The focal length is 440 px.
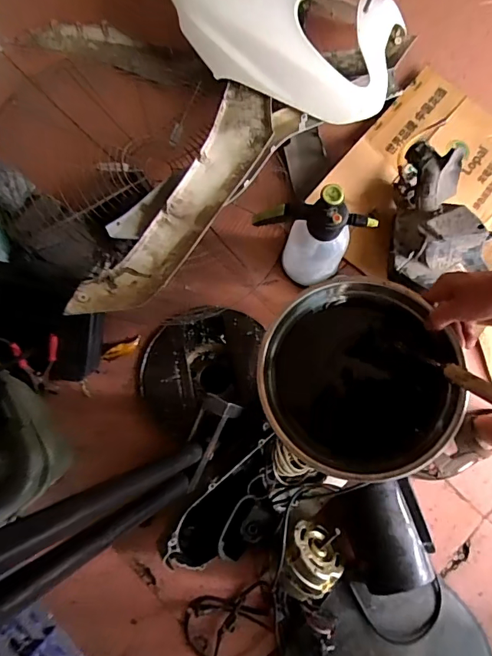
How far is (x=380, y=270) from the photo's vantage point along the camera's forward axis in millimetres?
1040

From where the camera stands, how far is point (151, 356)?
989mm

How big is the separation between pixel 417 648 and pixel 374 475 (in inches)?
22.32

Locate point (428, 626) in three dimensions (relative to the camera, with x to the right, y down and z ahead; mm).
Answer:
(345, 563, 844)

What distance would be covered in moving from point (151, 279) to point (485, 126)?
942mm

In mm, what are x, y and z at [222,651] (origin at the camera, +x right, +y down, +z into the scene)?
(-46, 623, 862)

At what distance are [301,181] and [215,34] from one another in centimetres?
38.5

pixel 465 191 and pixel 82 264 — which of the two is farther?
pixel 465 191

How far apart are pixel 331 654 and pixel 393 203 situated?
957 millimetres

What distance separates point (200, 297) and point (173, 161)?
0.999 ft

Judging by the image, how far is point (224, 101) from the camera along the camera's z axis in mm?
1021

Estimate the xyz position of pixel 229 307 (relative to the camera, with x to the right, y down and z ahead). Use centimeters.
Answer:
(-3.8, -4.8, 101.4)

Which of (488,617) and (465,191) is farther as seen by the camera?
(465,191)

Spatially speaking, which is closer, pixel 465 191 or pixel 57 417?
pixel 57 417

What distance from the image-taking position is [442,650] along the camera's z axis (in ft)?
2.82

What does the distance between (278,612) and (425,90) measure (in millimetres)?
1247

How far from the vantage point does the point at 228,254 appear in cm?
101.3

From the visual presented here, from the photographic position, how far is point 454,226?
2.978 feet

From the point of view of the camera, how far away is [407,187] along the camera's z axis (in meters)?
0.99

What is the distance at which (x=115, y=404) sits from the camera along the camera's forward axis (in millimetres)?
974

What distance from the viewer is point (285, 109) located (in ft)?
3.29
